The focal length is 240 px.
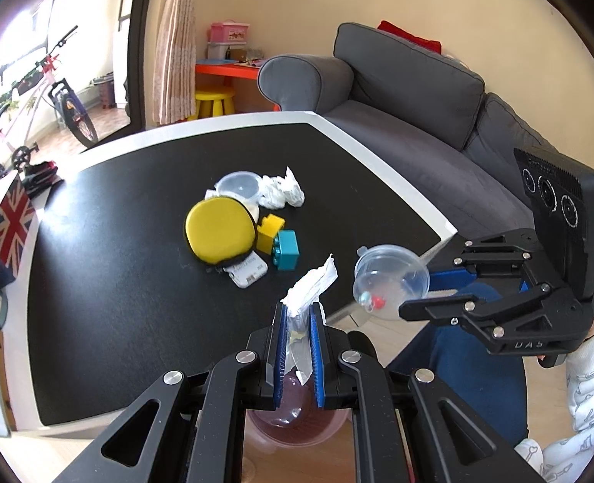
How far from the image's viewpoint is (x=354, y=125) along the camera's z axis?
68.3cm

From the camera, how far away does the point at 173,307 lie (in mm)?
205

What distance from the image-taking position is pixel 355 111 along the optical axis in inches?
32.63

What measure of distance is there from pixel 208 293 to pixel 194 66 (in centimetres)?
136.9

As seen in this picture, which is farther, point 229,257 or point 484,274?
point 229,257

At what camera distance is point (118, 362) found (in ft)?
0.499

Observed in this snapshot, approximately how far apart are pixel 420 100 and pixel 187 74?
48.14 inches

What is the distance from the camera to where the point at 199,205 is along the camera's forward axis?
0.229 meters

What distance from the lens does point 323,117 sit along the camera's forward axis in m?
0.680

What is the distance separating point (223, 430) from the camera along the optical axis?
0.146ft

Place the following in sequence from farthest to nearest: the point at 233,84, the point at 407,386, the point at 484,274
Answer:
the point at 233,84, the point at 484,274, the point at 407,386

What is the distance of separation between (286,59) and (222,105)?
2.941 ft

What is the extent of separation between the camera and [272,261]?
0.267 meters

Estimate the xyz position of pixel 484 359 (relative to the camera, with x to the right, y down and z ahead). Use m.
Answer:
(0.227, 0.138, 0.190)

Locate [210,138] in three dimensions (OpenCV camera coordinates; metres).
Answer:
(-0.177, -0.213, 0.434)

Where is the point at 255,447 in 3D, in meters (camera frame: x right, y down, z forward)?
(-0.108, 0.517, 0.422)

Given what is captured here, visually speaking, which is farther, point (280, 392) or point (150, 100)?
point (150, 100)

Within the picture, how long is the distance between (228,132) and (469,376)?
60.1 cm

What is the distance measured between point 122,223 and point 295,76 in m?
0.639

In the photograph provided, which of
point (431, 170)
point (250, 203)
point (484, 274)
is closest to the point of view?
point (484, 274)

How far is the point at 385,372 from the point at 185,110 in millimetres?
1528

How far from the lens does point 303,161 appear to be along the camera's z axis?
430 millimetres

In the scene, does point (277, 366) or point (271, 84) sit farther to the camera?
point (271, 84)
